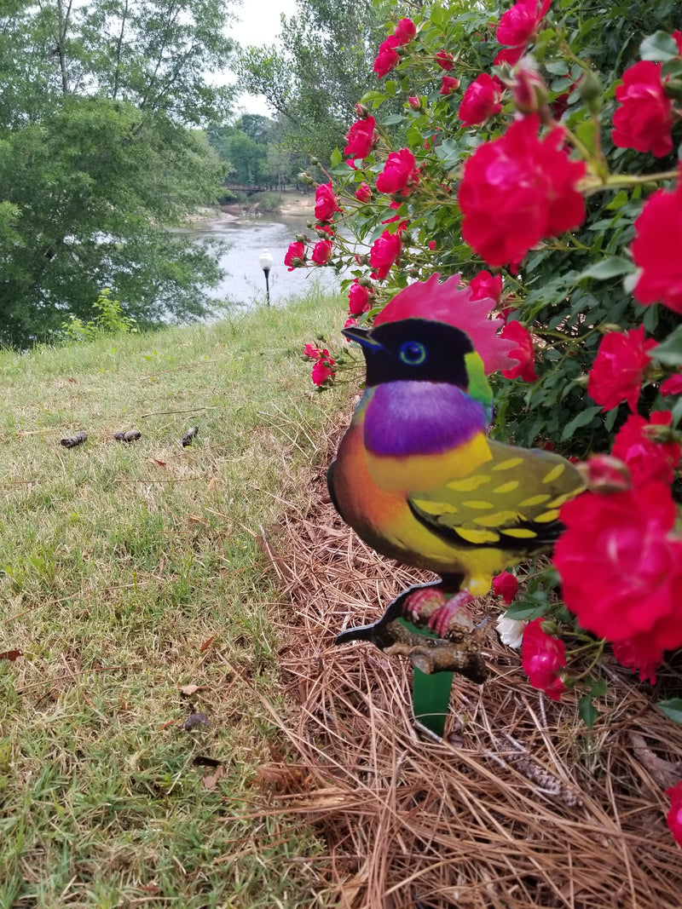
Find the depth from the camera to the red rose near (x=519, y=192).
0.352 m

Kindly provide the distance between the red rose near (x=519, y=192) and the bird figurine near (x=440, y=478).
0.284 m

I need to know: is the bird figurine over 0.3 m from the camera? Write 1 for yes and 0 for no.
1

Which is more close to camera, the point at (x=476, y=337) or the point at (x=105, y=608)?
the point at (x=476, y=337)

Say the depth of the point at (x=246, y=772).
0.696 m

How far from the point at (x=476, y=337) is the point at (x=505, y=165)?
0.277 m

